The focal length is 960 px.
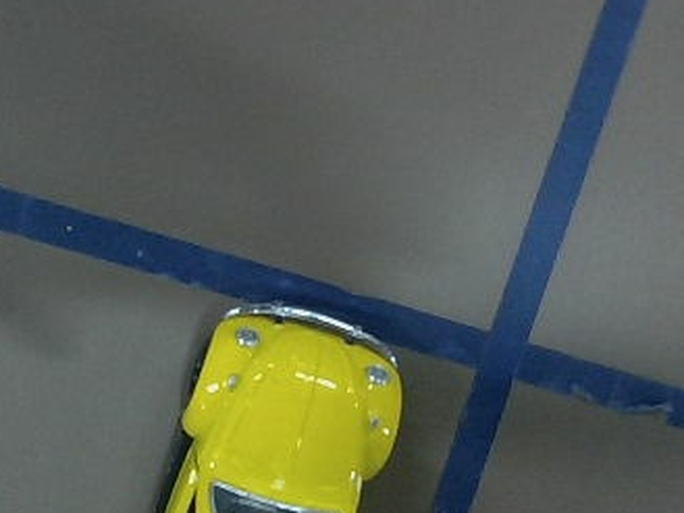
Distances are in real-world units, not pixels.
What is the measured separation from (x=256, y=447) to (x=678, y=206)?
120mm

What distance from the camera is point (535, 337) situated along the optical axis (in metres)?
0.244

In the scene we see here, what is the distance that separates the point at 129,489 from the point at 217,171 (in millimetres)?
81

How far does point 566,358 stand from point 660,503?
0.047 metres

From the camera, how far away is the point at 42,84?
21.7 cm

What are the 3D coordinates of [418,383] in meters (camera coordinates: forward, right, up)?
(0.241, 0.019, -0.031)

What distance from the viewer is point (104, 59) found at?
0.218 m

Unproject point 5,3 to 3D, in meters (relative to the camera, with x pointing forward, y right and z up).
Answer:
(0.213, -0.076, 0.058)

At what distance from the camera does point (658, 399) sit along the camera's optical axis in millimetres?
251

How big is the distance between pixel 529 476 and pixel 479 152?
0.083 m

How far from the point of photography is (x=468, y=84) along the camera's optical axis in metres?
0.233

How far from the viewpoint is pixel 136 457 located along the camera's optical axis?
0.233 meters

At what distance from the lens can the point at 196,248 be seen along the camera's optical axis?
0.228 m

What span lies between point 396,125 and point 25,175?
8.8cm

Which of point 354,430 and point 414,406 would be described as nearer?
point 354,430

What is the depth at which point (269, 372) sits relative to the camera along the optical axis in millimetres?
213

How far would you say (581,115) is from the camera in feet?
0.782

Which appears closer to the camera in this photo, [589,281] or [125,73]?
[125,73]

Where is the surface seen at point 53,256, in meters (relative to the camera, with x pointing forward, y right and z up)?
(0.222, -0.068, 0.000)

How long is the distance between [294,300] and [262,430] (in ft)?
0.122

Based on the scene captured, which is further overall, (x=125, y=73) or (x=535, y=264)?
(x=535, y=264)
